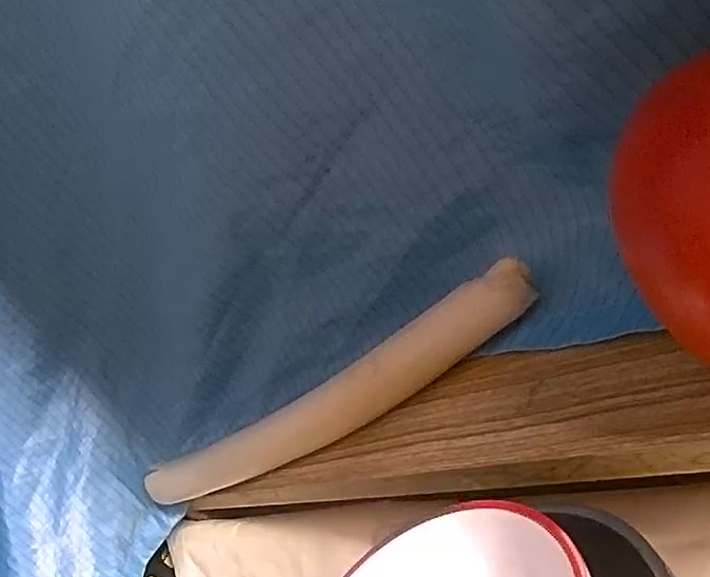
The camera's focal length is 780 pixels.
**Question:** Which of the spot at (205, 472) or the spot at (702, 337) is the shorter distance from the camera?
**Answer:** the spot at (702, 337)

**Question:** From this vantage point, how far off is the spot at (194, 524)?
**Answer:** 411 mm

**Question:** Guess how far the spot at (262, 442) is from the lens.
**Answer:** 311 mm

